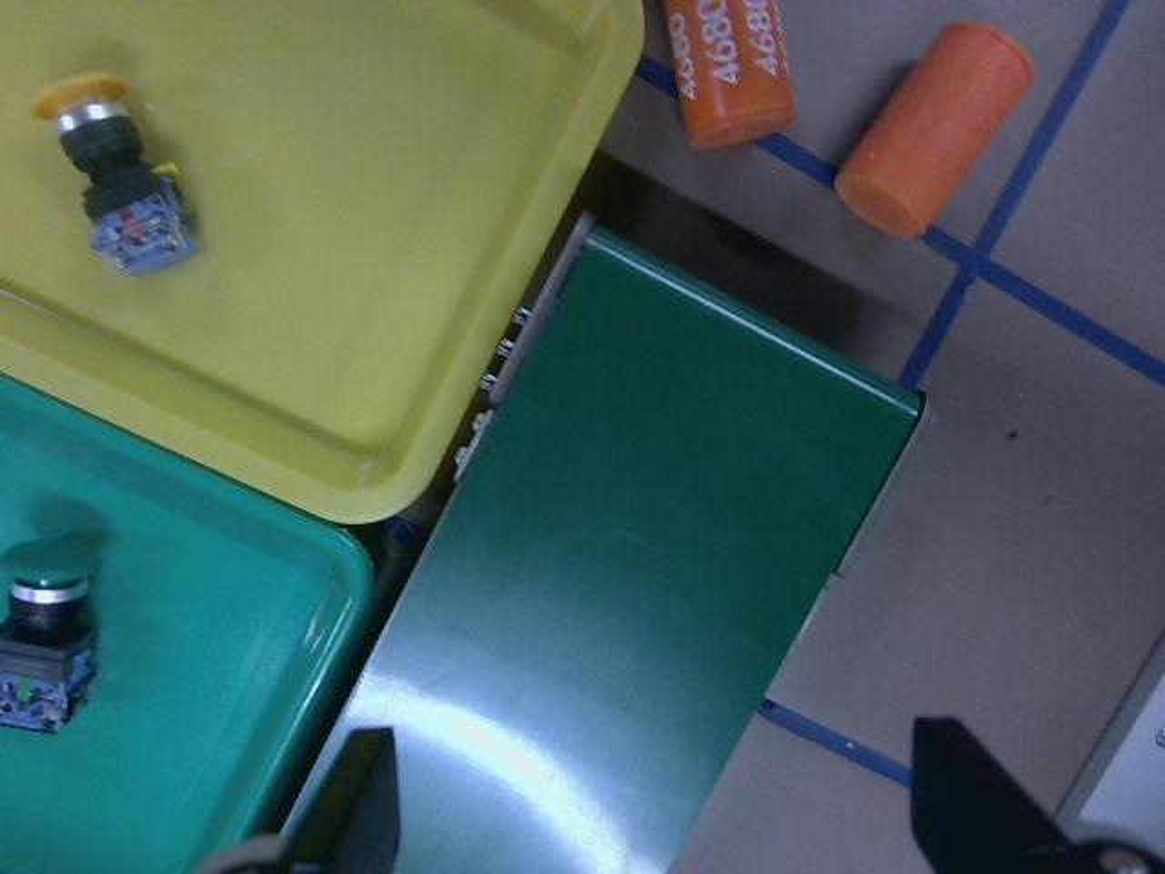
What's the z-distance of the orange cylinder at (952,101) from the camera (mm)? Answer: 348
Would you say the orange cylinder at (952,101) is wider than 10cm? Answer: Nope.
